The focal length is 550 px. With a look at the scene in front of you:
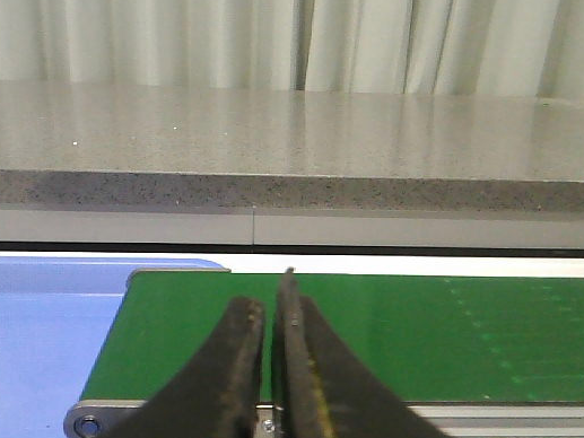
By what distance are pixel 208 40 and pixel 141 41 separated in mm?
129

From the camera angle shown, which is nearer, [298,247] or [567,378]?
[567,378]

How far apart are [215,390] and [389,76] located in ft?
3.676

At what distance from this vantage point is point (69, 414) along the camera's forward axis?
29.5 centimetres

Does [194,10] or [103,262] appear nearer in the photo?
[103,262]

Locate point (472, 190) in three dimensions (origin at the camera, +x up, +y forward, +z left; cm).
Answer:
(3.2, 61.1, -19.6)

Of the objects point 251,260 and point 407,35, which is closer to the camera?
point 251,260

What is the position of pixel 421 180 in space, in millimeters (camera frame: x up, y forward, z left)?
(42, 603, -140)

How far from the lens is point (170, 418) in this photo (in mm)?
70

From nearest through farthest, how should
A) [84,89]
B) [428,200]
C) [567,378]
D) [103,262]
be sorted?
[567,378] → [103,262] → [428,200] → [84,89]

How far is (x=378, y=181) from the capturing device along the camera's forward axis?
1.978 feet

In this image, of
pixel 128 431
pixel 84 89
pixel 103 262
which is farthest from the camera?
pixel 84 89

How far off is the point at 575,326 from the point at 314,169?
1.019 feet

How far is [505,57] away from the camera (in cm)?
114.4

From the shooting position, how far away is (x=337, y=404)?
0.247 ft

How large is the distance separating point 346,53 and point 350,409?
3.653 ft

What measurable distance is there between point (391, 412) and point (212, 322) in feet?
1.029

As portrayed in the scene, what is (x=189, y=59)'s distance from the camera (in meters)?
1.117

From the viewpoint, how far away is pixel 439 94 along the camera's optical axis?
3.801 feet

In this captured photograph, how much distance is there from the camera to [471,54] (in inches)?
45.01

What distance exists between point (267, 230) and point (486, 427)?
13.93 inches

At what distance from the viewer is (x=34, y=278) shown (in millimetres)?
521

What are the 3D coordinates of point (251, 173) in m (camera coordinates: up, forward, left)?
(0.050, 0.601, 0.044)
